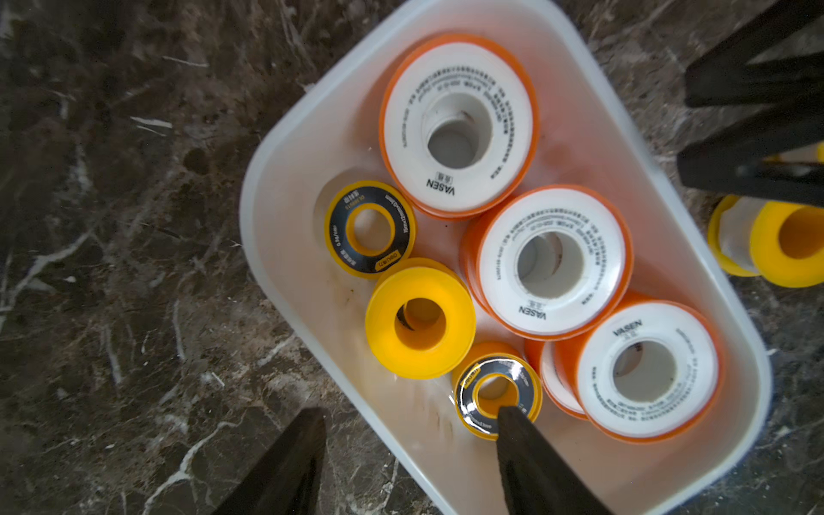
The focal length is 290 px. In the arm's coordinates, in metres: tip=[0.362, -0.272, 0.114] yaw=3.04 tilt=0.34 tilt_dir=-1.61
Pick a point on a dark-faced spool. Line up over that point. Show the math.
Dark-faced spool: at (496, 392)
Where the gripper would land: (411, 341)
Error right in the picture: about 0.056 m
Error up in the picture: about -0.046 m
Picture right, in the arm's axes = (cos(yaw), sin(yaw)) = (cos(3.04), sin(3.04)) = (-0.995, 0.101)
Picture up, in the arm's axes = (-sin(yaw), cos(yaw)) = (-0.101, -0.995)
Move = error right * picture right + error up * picture up = 0.056 * (-0.995, 0.101) + (-0.046) * (-0.101, -0.995) = (-0.051, 0.051) m
Target = tip + move = (0.362, -0.272) + (-0.051, 0.051) = (0.311, -0.221) m
Length of the move = sqrt((-0.051)^2 + 0.051^2) = 0.072 m
Lined up to begin with (within 0.02 m)? 0.072 >= 0.02, so no
